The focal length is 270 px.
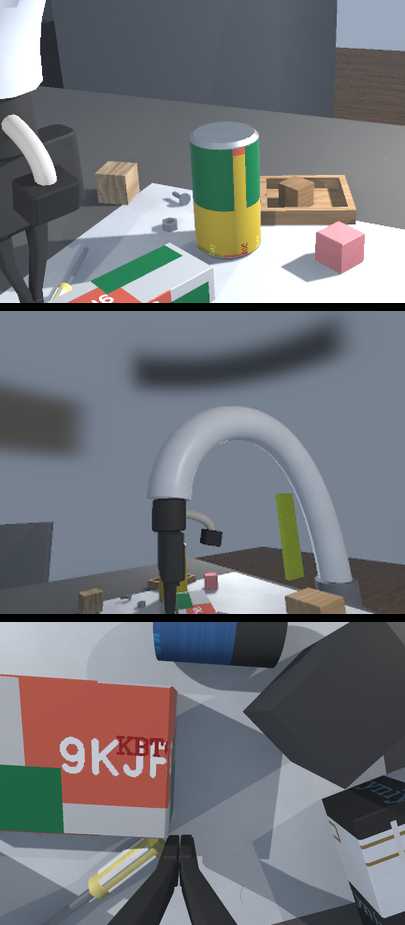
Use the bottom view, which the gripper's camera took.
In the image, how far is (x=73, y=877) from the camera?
0.494ft

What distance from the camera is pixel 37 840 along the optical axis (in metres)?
0.14

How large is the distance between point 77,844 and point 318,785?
131 millimetres

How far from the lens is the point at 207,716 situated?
0.13 metres

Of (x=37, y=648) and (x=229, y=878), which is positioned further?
(x=229, y=878)

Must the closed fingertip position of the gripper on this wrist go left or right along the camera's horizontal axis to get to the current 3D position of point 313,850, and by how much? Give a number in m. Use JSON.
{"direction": "right", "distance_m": 0.072}

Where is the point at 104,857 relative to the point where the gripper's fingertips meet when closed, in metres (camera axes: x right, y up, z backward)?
(-0.042, -0.008, -0.013)

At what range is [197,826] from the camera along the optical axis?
0.478ft

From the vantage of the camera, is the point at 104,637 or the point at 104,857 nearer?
the point at 104,637

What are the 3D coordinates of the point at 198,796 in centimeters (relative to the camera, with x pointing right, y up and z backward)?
(-0.2, -1.2, -14.2)

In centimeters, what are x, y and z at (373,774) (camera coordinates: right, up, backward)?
(8.9, -0.1, -14.2)

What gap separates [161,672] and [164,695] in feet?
0.12

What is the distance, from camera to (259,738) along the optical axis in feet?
0.45

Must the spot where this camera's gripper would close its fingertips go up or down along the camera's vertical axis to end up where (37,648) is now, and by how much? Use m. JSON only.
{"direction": "up", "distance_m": 0.094}

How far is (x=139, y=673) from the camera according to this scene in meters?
0.13

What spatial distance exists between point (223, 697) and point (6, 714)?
88mm

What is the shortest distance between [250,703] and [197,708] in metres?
0.03

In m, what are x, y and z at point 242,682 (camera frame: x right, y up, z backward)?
(0.019, 0.043, -0.130)

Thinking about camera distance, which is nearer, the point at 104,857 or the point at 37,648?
the point at 37,648

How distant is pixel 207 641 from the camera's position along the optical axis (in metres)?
0.10

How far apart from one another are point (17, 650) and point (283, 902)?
0.616 ft

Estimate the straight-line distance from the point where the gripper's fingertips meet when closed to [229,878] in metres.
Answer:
0.04

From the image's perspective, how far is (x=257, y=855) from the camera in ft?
0.49

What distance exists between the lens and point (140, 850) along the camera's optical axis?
133 mm

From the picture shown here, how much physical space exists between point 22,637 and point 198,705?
85 millimetres
